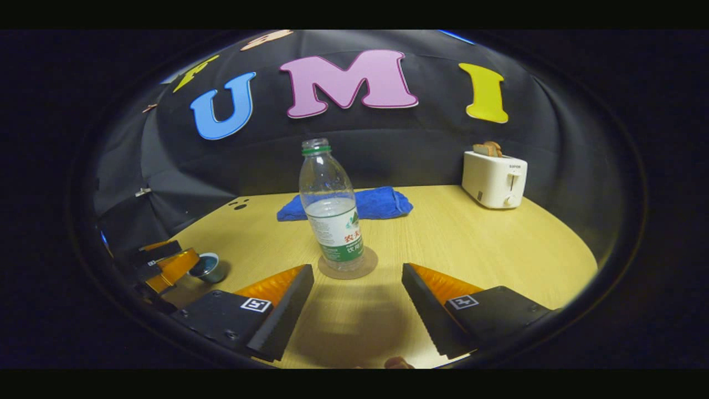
Please work out how wide the bottle is. Roughly is fine.
Around 0.06 meters.

How long would a straight line from the bottle at [325, 186] to the blue cloth at [383, 203] be? Roughly is fine.
Around 0.28 meters.

Which one is farther, camera-wise: the coaster or the blue cloth?
The blue cloth.

Guess how far the bottle is from the lens. Roughly is fine.
Around 0.19 meters.

